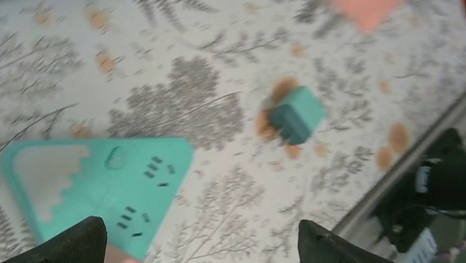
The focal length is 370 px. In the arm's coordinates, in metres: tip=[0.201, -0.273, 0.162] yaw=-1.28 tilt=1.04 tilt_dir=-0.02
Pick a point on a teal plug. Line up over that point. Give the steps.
Teal plug: pixel (297, 116)
Going straight down, the gripper lands at: (122, 220)
Offset right in the image ≈ 0.168 m
Offset up in the image ≈ 0.098 m
Image right, in the arm's axes = (cos(yaw), sin(yaw)) = (cos(-1.28), sin(-1.28)) = (0.287, -0.958)
Image up, in the arm's axes = (-sin(yaw), cos(yaw)) = (0.958, 0.287)
Move = offset right × image right + offset up × image up = 0.168 × (0.287, -0.958) + 0.098 × (0.958, 0.287) = (0.142, -0.133) m
Goal = tip + move = (0.201, -0.273) + (0.142, -0.133) = (0.343, -0.406) m
Distance to move = √(0.142² + (-0.133)²) = 0.195 m
Lined up before the move (within 0.02 m)? 0.195 ≥ 0.02, so no
